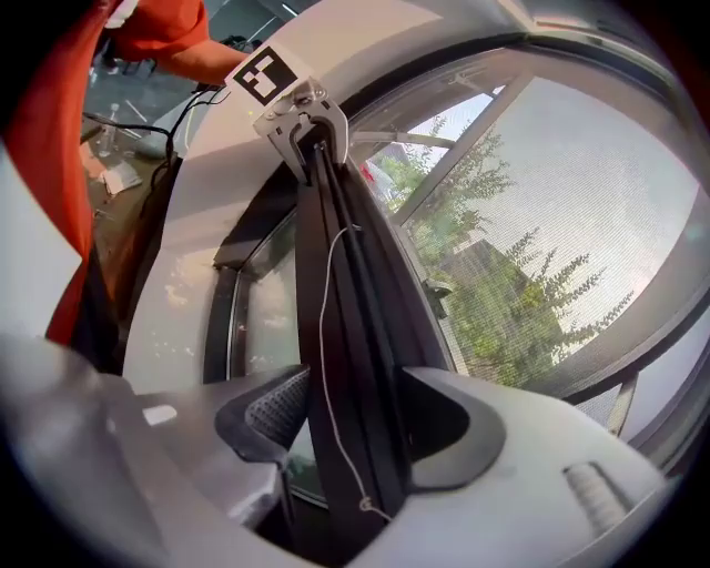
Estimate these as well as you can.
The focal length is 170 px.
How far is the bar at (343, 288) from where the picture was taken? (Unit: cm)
11.4 centimetres
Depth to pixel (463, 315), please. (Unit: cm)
39.0 centimetres
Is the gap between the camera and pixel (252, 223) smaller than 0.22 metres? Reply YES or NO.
NO
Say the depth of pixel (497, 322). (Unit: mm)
313 millimetres
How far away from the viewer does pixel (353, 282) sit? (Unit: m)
0.114 metres
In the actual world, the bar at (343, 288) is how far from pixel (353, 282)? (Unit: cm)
0.8 centimetres
